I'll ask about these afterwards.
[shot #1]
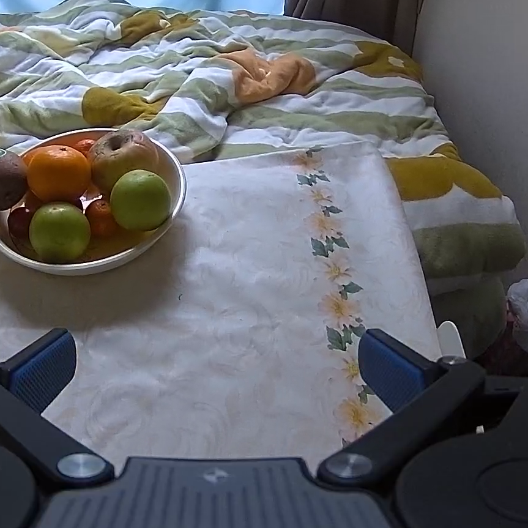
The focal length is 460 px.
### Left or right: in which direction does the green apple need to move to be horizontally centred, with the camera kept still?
right

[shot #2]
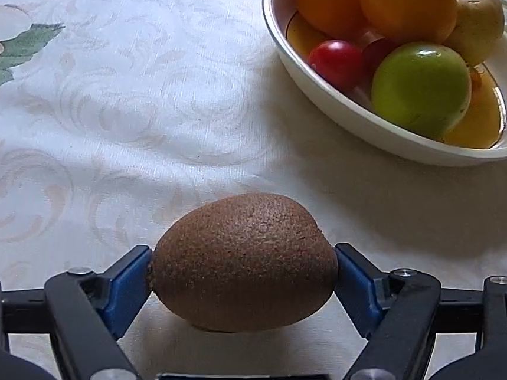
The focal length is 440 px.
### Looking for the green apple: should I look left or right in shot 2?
right

